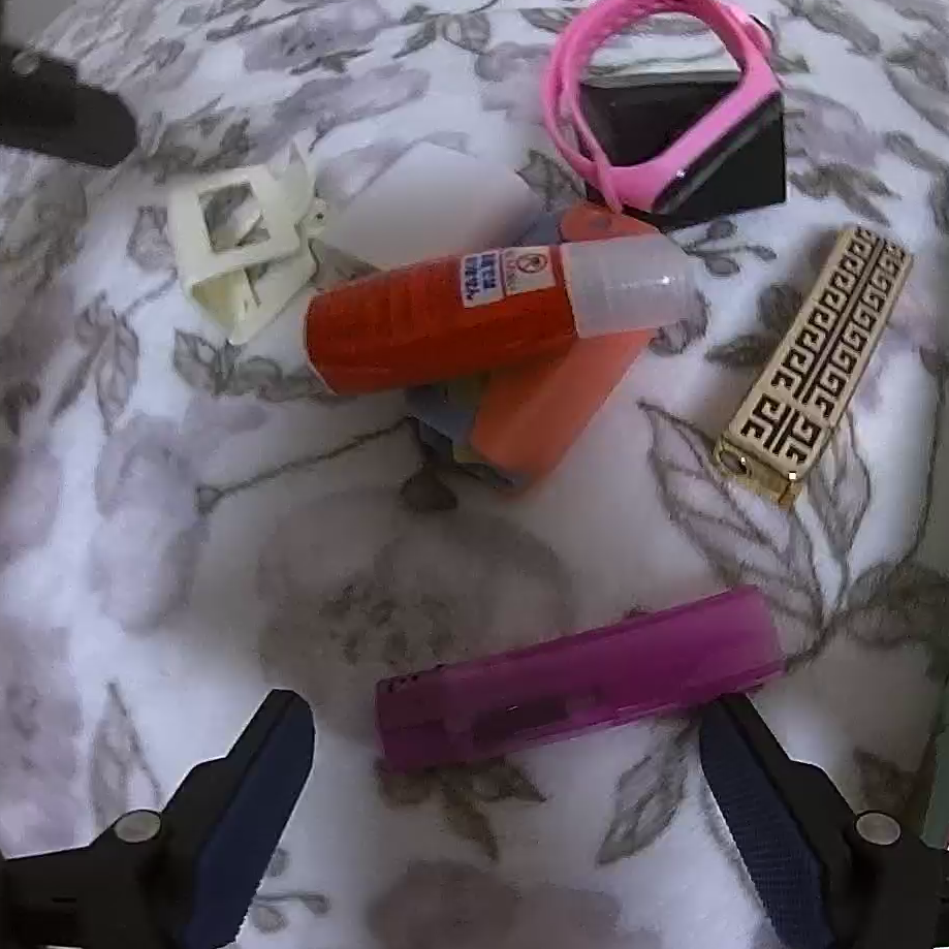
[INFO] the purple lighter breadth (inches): 0.7
